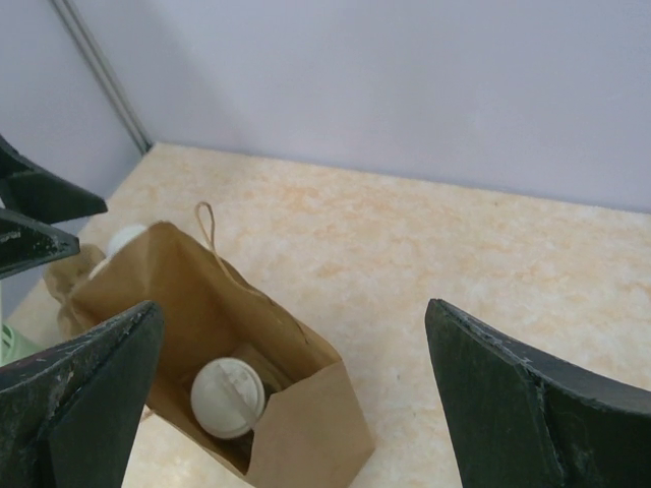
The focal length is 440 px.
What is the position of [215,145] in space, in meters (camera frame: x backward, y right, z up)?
(-1.032, -0.263, 0.233)

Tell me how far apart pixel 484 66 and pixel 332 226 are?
0.365 metres

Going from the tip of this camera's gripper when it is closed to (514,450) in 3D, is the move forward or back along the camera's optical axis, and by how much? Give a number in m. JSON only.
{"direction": "back", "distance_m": 0.059}

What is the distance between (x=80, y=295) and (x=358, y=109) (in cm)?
57.2

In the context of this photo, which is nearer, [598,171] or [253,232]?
[598,171]

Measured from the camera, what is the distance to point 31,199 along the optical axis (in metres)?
0.349

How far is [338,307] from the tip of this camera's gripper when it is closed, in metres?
0.582

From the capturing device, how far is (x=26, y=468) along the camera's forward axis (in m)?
0.072

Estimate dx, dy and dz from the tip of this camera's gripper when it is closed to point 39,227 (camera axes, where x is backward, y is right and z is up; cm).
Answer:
(-12.5, -17.4, 3.2)

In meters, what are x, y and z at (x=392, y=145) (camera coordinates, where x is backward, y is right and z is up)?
(-0.846, 0.125, 0.187)

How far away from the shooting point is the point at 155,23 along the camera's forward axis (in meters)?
0.817

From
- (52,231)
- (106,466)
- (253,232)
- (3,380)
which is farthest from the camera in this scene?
(253,232)

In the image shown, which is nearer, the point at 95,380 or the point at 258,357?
the point at 95,380

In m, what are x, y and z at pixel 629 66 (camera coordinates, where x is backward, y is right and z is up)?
(-0.599, 0.403, 0.236)

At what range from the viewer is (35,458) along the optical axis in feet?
0.244

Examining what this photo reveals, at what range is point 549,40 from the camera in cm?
60.8

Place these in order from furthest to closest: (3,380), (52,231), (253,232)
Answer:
(253,232), (52,231), (3,380)

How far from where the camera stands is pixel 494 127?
0.737 m

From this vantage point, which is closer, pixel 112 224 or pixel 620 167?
pixel 620 167

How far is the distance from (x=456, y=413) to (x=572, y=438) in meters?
0.053

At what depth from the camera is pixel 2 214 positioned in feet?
0.868

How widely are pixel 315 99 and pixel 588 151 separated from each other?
0.466m

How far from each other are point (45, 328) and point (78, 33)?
59.7cm

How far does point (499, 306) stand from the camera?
2.248ft

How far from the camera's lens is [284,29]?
73.4 cm

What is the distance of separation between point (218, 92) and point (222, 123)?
81mm

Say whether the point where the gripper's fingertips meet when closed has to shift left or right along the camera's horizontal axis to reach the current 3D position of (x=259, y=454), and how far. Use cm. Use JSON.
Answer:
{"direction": "left", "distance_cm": 3.7}
